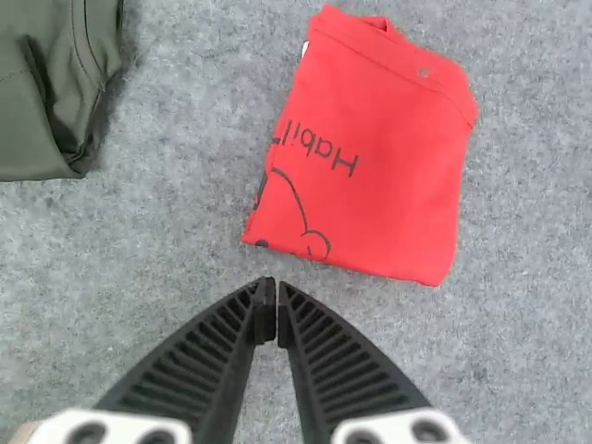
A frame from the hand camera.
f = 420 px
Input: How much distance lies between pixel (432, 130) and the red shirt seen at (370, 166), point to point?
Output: Roughly 5.3 centimetres in a straight line.
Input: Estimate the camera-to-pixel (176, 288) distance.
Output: It's about 28.3 centimetres away.
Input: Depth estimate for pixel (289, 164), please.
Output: That's 28.4 centimetres.
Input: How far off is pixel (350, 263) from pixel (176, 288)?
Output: Just about 12.1 centimetres.
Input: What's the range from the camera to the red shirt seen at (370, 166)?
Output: The camera is 29.9 centimetres from the red shirt seen at (370, 166).
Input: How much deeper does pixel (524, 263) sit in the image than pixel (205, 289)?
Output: 7.1 centimetres behind.
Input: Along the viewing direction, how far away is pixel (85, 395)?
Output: It's 26.8 centimetres away.
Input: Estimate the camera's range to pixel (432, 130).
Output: That's 30.5 centimetres.
